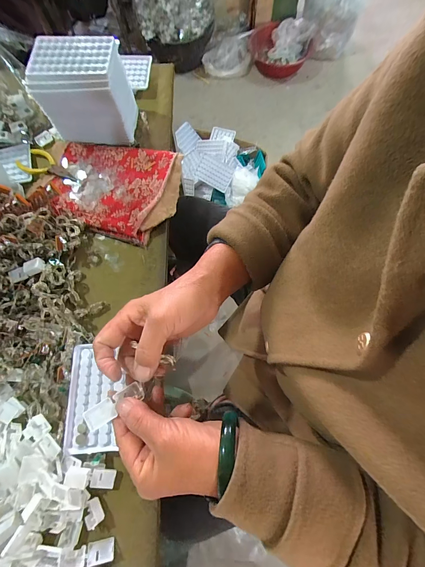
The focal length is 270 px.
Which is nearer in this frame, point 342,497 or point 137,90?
point 342,497

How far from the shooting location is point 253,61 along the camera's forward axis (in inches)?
58.26

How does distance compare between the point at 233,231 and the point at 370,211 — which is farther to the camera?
the point at 233,231

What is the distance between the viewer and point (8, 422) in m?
0.33

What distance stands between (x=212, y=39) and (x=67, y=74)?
1500mm

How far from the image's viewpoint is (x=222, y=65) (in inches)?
59.06

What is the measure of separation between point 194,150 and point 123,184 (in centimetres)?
63.1

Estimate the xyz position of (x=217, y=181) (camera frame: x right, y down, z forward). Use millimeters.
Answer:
(17, -359, 937)

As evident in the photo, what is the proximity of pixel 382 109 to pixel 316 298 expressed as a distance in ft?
0.46

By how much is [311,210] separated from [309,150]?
62 millimetres

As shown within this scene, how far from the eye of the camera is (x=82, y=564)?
0.929ft

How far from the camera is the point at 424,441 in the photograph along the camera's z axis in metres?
0.16

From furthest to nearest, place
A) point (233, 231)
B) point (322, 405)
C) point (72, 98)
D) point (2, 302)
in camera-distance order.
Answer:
point (72, 98) > point (2, 302) > point (233, 231) > point (322, 405)

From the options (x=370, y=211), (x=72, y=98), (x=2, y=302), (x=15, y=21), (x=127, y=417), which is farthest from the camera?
(x=15, y=21)

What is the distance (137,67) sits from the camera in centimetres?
51.7

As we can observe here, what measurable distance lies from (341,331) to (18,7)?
932mm

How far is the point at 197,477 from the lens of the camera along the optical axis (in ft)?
0.69

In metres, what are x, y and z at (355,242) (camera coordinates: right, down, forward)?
(0.104, -0.030, 0.193)

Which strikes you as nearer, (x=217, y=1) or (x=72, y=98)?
(x=72, y=98)

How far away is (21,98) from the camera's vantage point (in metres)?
0.47

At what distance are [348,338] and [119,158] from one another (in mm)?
447

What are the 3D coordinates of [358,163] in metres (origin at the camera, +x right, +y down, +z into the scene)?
(0.099, -0.081, 0.181)

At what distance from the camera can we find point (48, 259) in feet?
1.30
